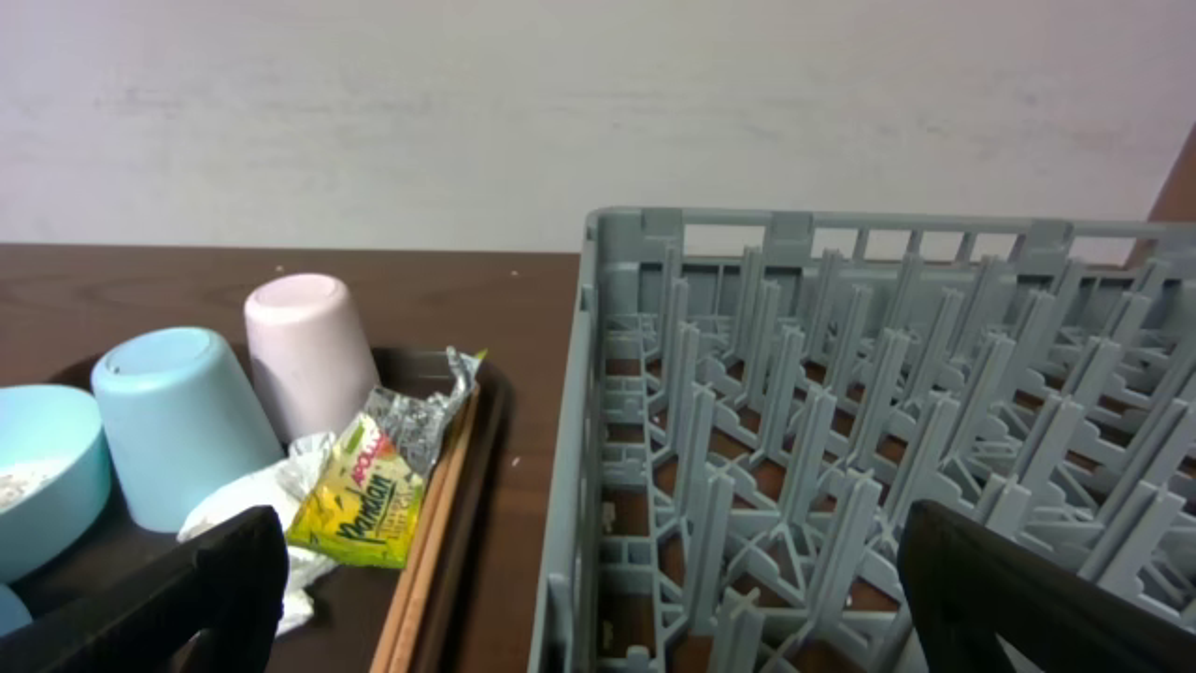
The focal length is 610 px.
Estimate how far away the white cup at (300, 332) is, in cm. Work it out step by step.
Physical size: about 9.4 cm
Endpoints: (284, 277), (331, 430)
Apparent size = sqrt((331 - 284)^2 + (430 - 277)^2) = 160 px
Depth = focal length * physical size / apparent size = 610 * 9.4 / 160 = 35.8 cm
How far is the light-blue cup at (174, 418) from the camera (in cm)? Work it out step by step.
Physical size: about 8.4 cm
Endpoints: (135, 339), (212, 493)
Apparent size = sqrt((212 - 135)^2 + (493 - 339)^2) = 172 px
Depth = focal length * physical size / apparent size = 610 * 8.4 / 172 = 29.8 cm
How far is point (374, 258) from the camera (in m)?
0.599
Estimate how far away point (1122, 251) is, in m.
0.426
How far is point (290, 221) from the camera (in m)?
0.603
